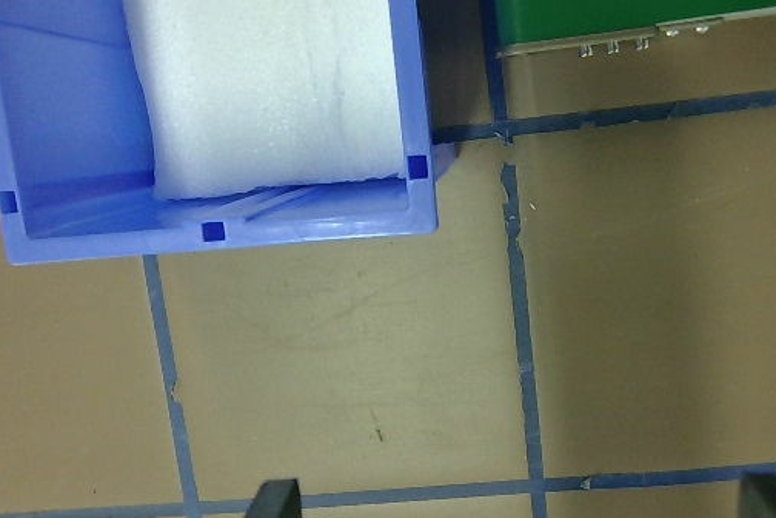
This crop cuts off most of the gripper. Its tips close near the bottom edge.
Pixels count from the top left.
* **move to the blue bin seen at (x=56, y=73) in tool frame (mm):** 215 to the left, 116 up and 208 forward
